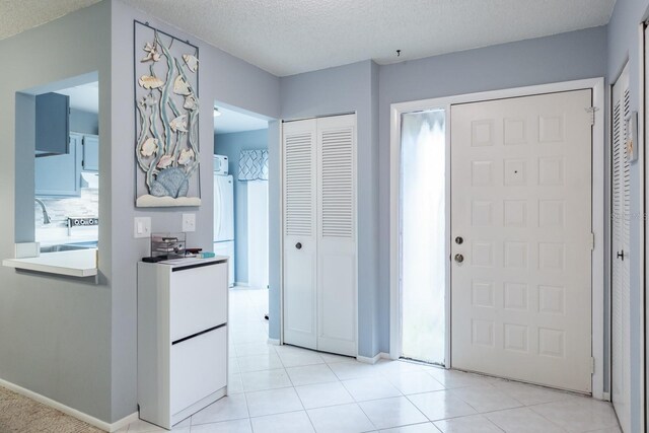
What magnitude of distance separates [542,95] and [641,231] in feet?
4.76

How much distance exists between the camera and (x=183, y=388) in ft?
7.99

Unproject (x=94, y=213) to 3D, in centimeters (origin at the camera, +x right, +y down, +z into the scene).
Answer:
(-304, -4, 538)

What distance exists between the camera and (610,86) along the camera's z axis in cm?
266

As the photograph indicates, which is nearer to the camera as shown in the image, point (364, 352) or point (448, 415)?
point (448, 415)

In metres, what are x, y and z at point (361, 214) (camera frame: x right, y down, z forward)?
(0.31, -0.02, 3.40)

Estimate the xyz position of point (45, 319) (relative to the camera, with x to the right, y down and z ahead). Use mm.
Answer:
(-1806, 669, 2627)

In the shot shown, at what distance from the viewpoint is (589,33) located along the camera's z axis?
2.76 m

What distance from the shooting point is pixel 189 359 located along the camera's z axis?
2.48 metres

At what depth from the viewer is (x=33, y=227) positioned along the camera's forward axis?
2969 mm

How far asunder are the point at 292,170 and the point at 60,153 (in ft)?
6.35

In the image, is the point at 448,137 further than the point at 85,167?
No

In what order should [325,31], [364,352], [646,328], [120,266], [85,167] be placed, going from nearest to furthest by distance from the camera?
1. [646,328]
2. [120,266]
3. [325,31]
4. [364,352]
5. [85,167]

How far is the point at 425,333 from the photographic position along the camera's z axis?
11.1 ft

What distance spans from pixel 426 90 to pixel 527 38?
30.9 inches

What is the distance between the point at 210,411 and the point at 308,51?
8.75ft

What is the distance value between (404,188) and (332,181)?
0.62m

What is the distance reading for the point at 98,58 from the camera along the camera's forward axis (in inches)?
93.9

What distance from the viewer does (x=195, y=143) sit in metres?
2.85

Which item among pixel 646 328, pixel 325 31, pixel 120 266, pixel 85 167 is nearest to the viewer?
pixel 646 328

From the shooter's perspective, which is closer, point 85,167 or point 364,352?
point 364,352

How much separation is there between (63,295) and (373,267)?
2.21 metres

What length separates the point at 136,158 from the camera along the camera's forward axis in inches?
97.4
